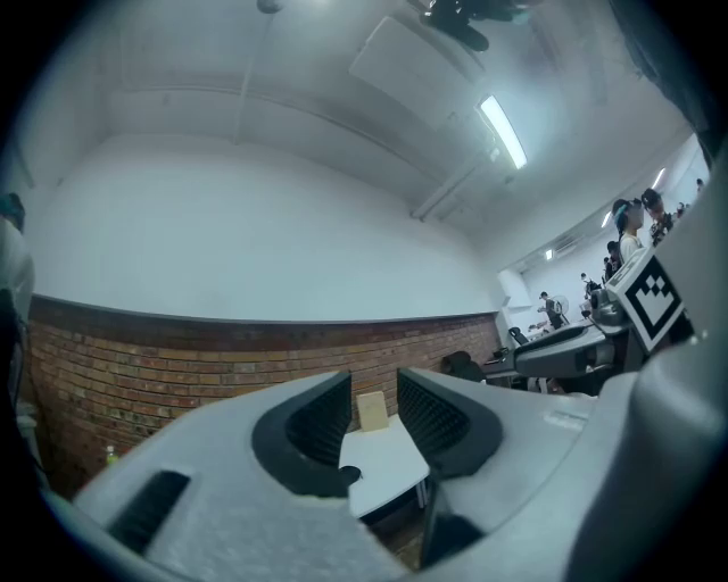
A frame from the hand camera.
The surface at <217, 225> lies at roughly 0.81 m from the camera.
Measured point to point, the surface at <413, 165> and the surface at <462, 316> are 1.99 m apart.
The depth of the surface at <499, 279> is 2.68 m.
The distance between the camera and the surface at <339, 351> comes out to 1.07 m.
